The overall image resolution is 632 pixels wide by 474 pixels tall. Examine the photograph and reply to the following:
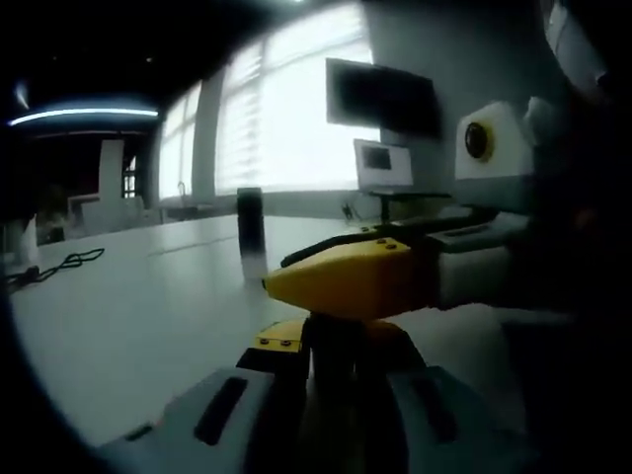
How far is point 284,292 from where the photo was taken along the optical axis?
0.073 metres

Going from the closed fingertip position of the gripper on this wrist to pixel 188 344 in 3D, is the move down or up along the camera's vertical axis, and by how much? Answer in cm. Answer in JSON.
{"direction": "down", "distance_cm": 4.4}

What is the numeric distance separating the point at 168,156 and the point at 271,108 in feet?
8.307

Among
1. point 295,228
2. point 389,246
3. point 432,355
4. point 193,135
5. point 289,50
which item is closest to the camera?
point 389,246

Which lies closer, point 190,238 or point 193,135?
point 190,238

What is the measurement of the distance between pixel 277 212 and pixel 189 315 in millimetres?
1505

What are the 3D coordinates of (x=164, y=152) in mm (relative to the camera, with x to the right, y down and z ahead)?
(-2901, -1393, 2836)

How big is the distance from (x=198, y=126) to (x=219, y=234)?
247.7cm

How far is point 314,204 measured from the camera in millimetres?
1457

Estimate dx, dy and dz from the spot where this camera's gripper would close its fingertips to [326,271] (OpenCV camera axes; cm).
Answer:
(0.4, -3.7, -5.7)

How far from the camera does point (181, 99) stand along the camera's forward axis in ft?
8.110

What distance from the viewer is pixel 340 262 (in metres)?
0.067

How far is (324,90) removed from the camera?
1302 millimetres

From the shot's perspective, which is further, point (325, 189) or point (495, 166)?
point (325, 189)

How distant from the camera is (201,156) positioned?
7.108ft

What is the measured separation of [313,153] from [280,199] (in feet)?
1.459

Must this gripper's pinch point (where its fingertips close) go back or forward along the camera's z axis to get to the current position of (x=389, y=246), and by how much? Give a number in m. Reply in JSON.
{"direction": "back", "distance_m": 0.051}

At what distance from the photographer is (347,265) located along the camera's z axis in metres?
0.066

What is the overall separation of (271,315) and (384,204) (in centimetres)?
99.2

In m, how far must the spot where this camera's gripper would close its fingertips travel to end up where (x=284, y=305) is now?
0.095

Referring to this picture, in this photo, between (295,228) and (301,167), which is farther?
(301,167)

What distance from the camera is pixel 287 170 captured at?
154.0 cm

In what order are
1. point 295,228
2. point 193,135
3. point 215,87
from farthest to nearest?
point 193,135 → point 215,87 → point 295,228

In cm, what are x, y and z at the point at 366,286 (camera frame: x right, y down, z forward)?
(1.4, 1.9, 6.5)

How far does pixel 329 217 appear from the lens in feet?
4.620

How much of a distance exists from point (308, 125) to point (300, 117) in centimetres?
11.6

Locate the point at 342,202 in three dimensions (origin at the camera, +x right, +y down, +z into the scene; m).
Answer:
(0.124, -0.167, 1.347)
